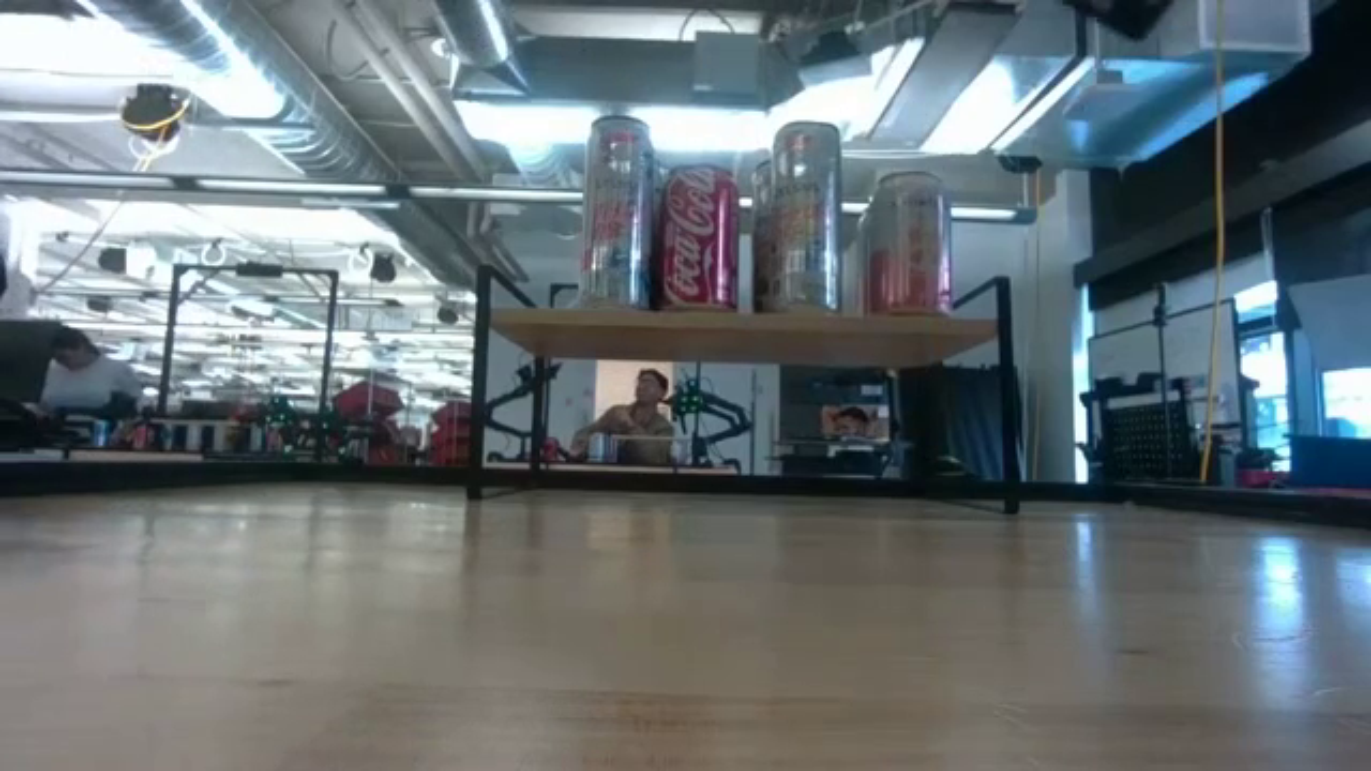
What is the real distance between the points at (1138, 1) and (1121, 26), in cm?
1.6
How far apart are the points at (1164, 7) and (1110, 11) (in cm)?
2.7
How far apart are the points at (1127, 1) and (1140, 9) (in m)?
0.008
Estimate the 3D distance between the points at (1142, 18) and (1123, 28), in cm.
1.1
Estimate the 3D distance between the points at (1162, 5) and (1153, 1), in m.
0.023
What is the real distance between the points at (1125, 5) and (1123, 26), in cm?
1.2
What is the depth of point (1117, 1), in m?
0.356
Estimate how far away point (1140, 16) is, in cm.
35.4
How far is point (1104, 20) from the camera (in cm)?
36.0
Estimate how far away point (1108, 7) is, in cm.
35.5
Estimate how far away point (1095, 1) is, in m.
0.356
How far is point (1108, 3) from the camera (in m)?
0.355
